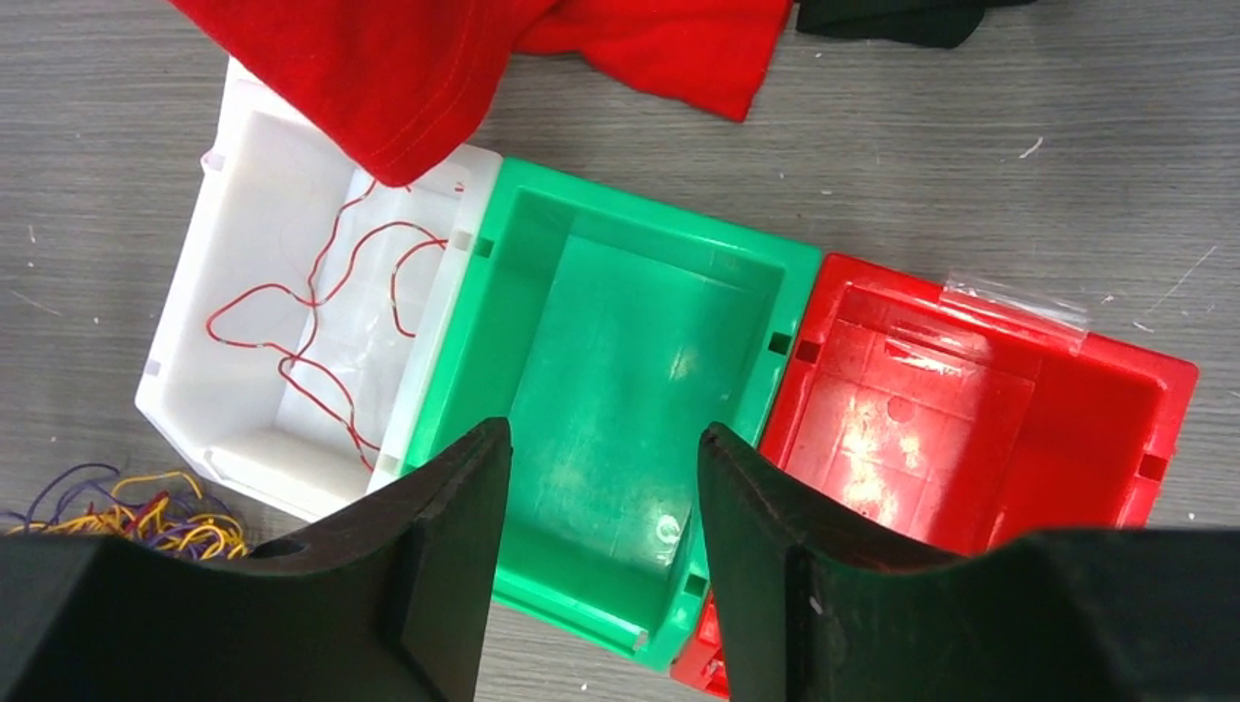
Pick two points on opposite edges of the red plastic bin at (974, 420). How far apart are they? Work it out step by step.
Real span ≈ 12.0 cm
Edges: (790, 361), (1158, 487)
Apparent span = √((1158 - 790)² + (487 - 361)²) = 389 px
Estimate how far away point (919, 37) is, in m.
0.280
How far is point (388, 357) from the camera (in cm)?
32.2
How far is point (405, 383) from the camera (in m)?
0.239
